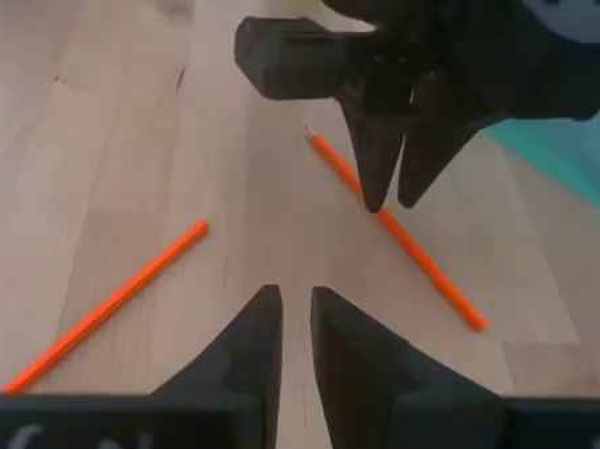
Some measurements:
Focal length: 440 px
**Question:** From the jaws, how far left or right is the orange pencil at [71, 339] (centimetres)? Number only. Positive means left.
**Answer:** 10.3

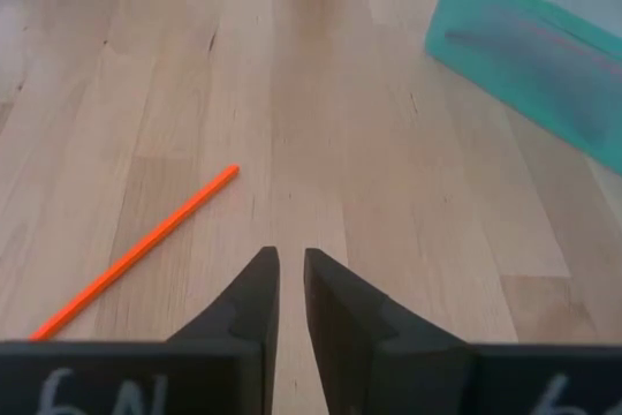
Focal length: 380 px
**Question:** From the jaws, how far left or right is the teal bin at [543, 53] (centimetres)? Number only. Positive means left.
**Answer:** -19.3

